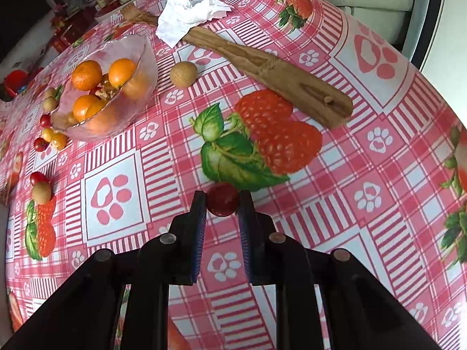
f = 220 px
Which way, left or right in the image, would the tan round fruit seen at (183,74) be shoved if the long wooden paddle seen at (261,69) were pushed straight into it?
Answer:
left
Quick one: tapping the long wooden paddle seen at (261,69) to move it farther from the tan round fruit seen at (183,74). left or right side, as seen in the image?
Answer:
left
